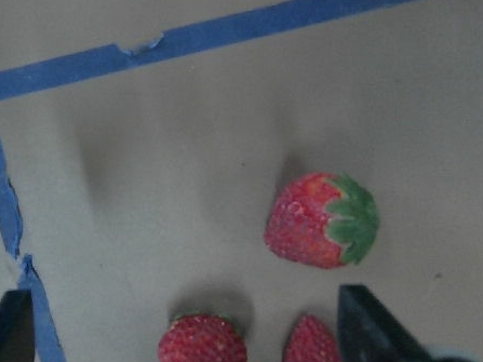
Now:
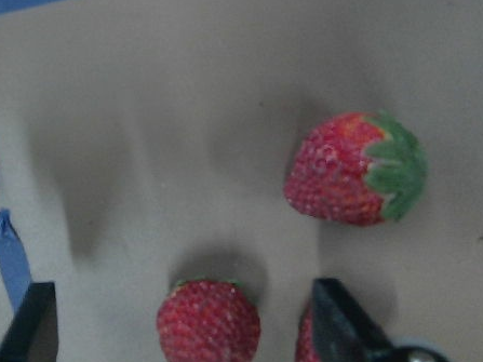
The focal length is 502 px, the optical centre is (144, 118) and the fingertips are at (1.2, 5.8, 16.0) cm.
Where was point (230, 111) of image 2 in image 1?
[218, 171]
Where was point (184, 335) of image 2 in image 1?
out of view
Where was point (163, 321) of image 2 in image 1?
[164, 351]
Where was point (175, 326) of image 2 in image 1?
[173, 355]
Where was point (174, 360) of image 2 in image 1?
out of view
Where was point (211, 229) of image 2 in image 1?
[204, 270]
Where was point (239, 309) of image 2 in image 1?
[227, 340]
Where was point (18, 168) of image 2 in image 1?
[40, 220]
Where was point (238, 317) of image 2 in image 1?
[227, 346]
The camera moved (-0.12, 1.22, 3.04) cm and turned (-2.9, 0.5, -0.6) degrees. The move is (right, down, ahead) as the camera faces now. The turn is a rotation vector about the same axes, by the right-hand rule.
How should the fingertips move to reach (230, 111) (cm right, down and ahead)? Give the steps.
Match in image 1: (218, 171)
Lens distortion: small
Corrected for the turn = (218, 171) rotated by (2.9, -0.5, 0.6) degrees = (213, 146)
Parallax in y = 146 - 111 = 35 px
Pixels from centre = 146 - 118 = 28 px
Depth = (focal length * move down - pixels from centre * move ahead) / parallax = (502 * 1.22 - 28 * 3.04) / 35 = (612.44 - 85.12) / 35 = 527.32 / 35 = 15.1 cm
Right of the camera = (x - centre x) * depth / focal length = (230 - 144) * 15.1 / 502 = 2.6 cm
Down from the camera = (y - centre y) * depth / focal length = (111 - 118) * 15.1 / 502 = -0.2 cm
Offset = (right, down, depth) - fingertips = (2.6, -0.2, 15.1) - (1.2, 5.8, 16.0) = (1.4, -6.0, -0.9) cm
Is that point where the fingertips would close? no
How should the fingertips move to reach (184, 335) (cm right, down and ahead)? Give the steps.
Match in image 1: out of view, so can't triangulate
Depth by eye: about 14.4 cm
Right of the camera = (x - centre x) * depth / focal length = (184 - 144) * 14.4 / 502 = 1.1 cm
Down from the camera = (y - centre y) * depth / focal length = (335 - 118) * 14.4 / 502 = 6.2 cm
Offset = (right, down, depth) - fingertips = (1.1, 6.2, 14.4) - (1.2, 5.8, 16.0) = (-0.1, 0.4, -1.6) cm
Is that point where the fingertips would close? yes
